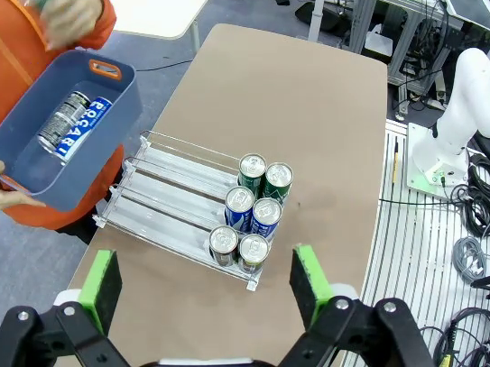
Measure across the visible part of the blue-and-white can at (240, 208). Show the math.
True size ≈ 4.8 cm
Endpoints: (225, 207), (252, 210)
Size in pixels = √((252 - 225)² + (210 - 207)²) = 27 px
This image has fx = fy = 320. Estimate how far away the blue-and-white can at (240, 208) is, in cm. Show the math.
Depth = focal length × true size / size in pixels = 320 × 4.8 / 27 = 56.9 cm
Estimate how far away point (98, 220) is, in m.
0.697
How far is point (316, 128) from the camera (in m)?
0.812
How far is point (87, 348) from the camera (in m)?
0.078
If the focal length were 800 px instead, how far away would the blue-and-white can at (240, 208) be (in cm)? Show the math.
Depth = focal length × true size / size in pixels = 800 × 4.8 / 27 = 142.2 cm
